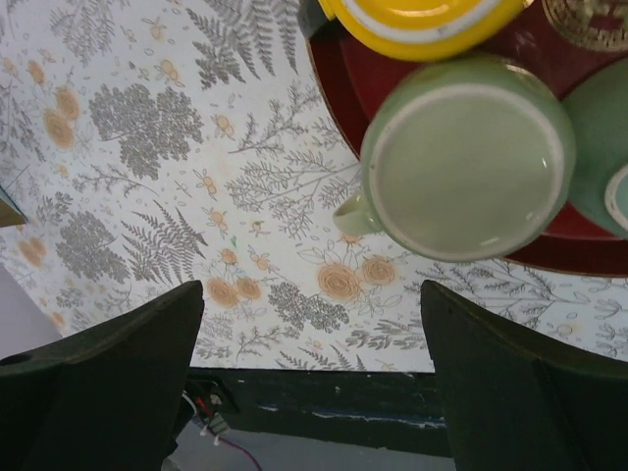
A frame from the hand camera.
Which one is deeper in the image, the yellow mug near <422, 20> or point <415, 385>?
point <415, 385>
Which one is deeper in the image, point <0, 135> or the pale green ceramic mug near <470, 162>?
point <0, 135>
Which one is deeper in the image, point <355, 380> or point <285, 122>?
point <355, 380>
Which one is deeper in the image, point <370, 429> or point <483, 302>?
point <370, 429>
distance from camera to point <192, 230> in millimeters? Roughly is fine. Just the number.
386
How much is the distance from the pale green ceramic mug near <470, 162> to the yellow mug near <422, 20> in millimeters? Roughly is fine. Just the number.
53
